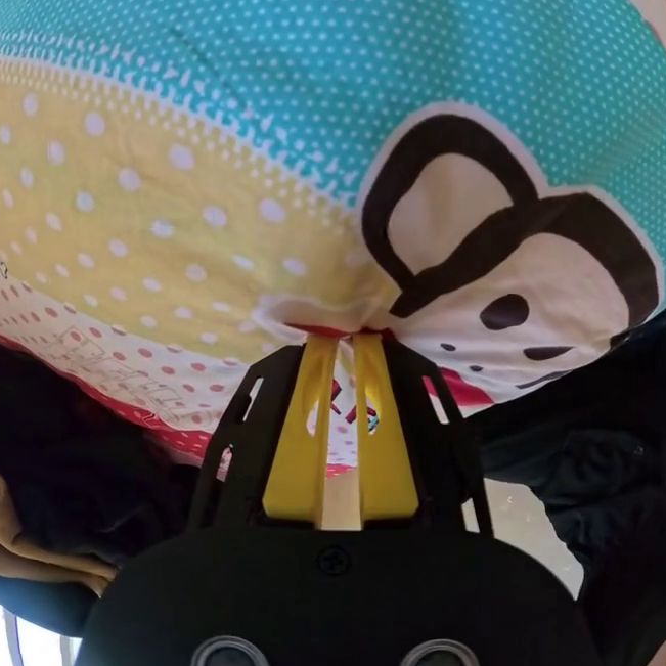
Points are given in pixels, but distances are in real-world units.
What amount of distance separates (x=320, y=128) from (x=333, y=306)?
0.065 m

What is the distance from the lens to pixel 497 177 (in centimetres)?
6.6

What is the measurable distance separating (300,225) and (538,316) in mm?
103

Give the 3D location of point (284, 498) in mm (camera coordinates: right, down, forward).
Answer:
(-12, 40, 63)

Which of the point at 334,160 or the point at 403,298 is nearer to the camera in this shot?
the point at 334,160

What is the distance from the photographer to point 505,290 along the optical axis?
97mm

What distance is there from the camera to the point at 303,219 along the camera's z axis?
8.3cm

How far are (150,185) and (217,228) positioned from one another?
2.7 centimetres

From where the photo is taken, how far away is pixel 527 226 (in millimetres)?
76

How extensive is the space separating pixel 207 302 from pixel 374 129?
91 millimetres

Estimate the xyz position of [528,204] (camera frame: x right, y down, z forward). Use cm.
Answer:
(5.8, -3.9, 7.0)

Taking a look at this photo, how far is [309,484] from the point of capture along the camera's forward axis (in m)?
0.066

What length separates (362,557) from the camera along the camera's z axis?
0.149ft

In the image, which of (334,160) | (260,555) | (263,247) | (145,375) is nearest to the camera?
(260,555)

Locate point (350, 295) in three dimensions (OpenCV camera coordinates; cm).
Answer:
(0.6, -1.4, 10.7)

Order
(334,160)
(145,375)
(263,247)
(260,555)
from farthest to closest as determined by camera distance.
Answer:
1. (145,375)
2. (263,247)
3. (334,160)
4. (260,555)

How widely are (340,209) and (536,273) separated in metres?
0.075

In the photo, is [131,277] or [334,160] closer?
[334,160]

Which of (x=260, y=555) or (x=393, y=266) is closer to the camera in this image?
(x=260, y=555)

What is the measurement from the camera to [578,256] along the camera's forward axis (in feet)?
0.261

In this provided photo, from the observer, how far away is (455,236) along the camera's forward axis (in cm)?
8.3

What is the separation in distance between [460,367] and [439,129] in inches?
4.77

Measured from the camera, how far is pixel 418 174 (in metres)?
0.069
